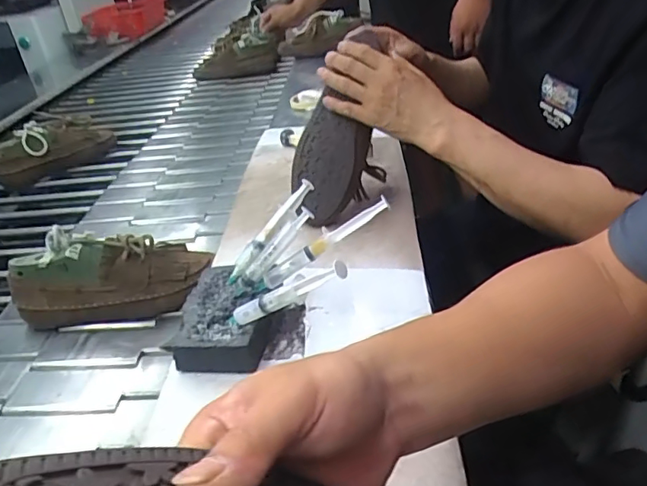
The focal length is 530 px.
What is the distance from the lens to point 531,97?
732mm

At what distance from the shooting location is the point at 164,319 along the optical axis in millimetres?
661

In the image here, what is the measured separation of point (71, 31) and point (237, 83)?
1.062 meters

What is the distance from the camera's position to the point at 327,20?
60.85 inches

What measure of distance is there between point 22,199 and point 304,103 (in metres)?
0.599

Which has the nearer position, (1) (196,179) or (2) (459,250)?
(2) (459,250)

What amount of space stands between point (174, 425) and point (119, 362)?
151 mm

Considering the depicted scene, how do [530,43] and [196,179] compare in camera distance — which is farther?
[196,179]

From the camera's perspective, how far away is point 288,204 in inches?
22.83

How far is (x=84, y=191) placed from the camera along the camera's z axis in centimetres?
104.1

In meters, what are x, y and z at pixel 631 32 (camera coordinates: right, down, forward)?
(0.327, -0.223, 0.567)

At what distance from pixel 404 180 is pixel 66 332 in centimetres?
50.1

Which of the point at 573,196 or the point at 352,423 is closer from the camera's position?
the point at 352,423

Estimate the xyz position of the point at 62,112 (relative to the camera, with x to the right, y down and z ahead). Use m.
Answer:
(-0.799, -0.400, 1.637)

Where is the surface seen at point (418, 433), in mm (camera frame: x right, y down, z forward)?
(51, 103, 287)

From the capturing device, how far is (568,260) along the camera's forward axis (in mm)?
389

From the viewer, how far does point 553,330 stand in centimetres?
34.5

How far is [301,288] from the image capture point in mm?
449

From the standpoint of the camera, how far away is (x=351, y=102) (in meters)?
0.669

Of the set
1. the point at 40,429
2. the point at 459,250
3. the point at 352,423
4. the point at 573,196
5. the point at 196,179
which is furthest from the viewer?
the point at 196,179

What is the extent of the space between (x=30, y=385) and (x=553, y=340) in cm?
53.7

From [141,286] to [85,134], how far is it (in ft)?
2.253

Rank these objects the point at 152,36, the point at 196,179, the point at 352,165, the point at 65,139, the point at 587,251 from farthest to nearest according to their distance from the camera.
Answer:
the point at 152,36, the point at 65,139, the point at 196,179, the point at 352,165, the point at 587,251
